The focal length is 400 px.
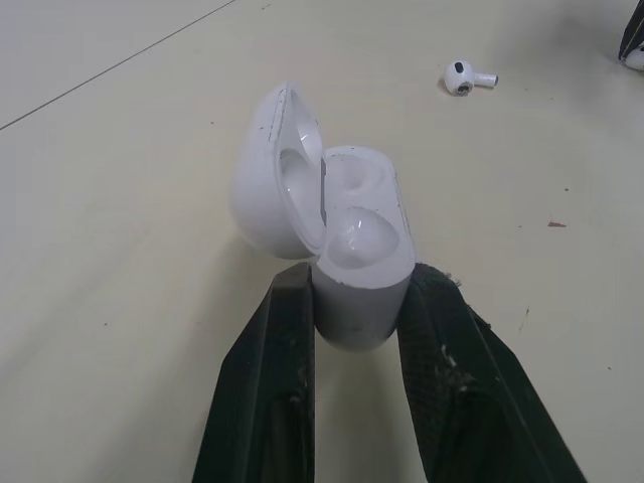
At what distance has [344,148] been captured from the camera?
10.7 cm

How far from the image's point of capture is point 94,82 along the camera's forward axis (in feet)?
0.69

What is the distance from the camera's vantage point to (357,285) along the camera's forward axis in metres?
0.07

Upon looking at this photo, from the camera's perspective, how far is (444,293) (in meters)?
0.07

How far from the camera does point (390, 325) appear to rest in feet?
0.28

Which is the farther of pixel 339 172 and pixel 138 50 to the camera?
pixel 138 50

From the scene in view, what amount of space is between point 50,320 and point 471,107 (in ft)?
0.72

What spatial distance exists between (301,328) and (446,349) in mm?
24

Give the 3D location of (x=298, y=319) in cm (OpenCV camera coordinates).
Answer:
(-0.4, 1.4, 6.9)

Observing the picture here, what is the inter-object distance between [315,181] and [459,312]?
1.69 inches

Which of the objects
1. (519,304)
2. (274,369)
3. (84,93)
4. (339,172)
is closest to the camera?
(274,369)

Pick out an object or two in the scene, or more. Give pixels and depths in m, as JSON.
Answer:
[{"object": "lid", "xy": [274, 171], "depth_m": 0.070}, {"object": "earbud case", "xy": [357, 257], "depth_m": 0.079}]

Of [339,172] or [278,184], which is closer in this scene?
[278,184]

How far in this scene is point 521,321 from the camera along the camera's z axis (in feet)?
0.44

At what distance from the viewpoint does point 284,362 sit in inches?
2.49

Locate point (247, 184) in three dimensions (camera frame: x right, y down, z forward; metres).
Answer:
(-0.014, -0.010, 0.072)

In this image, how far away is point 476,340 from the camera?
0.07m

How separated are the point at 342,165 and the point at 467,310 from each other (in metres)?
0.05
